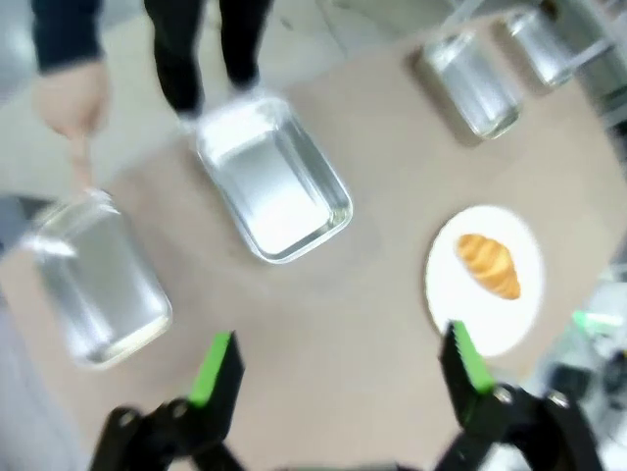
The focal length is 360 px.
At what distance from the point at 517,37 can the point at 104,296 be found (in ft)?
2.713

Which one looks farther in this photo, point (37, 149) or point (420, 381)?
point (37, 149)

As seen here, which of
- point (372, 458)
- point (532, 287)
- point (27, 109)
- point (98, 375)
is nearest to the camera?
point (98, 375)

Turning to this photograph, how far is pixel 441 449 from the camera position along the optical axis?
464 millimetres

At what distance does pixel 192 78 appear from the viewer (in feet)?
3.412

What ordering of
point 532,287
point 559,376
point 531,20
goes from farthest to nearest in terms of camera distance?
point 559,376 → point 531,20 → point 532,287

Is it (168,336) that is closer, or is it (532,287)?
(168,336)

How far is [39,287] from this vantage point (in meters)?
0.371

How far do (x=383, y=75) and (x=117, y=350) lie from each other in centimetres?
53.6

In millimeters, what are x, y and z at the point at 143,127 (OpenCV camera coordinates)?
(-698, -466, 1296)

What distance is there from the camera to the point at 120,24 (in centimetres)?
130.8

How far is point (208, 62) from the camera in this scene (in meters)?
1.374

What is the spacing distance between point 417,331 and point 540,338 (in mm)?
262

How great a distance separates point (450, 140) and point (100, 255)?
1.740 feet

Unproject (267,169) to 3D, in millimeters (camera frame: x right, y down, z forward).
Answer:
(-58, -91, 446)

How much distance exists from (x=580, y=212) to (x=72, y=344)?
86.7cm

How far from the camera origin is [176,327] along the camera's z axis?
407 mm

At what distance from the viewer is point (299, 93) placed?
476 millimetres

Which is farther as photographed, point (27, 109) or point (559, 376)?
point (27, 109)

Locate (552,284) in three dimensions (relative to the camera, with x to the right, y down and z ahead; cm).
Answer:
(42.8, 7.8, 53.7)

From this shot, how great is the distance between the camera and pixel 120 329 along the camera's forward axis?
1.271 feet

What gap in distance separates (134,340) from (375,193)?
36.3cm

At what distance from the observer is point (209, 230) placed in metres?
0.429
